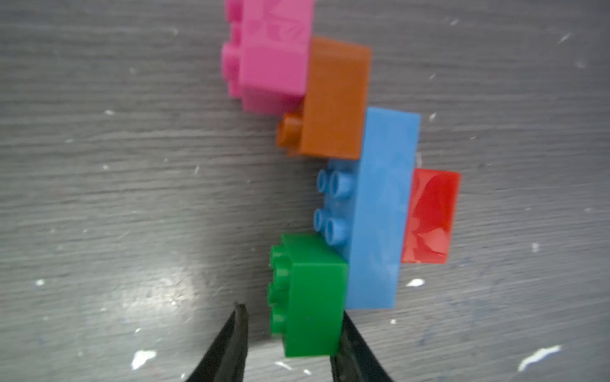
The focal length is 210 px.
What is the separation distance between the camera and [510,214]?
4.48 inches

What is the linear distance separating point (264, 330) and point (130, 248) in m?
0.066

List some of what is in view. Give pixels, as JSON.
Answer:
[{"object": "dark green brick", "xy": [310, 295]}]

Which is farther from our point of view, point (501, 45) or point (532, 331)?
point (532, 331)

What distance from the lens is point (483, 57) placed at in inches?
3.92

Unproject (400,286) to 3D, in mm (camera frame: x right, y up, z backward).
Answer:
(54, -44, -108)

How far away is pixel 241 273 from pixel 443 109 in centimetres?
11.6

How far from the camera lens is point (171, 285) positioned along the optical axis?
0.090 metres

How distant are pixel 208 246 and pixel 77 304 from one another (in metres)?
0.054

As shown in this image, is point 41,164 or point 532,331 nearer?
point 41,164

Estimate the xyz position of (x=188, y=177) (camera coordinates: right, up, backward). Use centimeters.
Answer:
(-4.2, 0.6, -8.6)

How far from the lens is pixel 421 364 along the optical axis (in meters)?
0.117

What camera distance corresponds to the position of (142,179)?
0.083 meters

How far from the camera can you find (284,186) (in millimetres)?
92

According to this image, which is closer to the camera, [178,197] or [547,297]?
[178,197]

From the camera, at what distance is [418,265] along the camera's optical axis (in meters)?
0.109

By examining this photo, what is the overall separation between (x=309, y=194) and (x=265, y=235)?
2.5 cm

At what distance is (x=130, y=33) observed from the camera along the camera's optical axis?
0.251ft
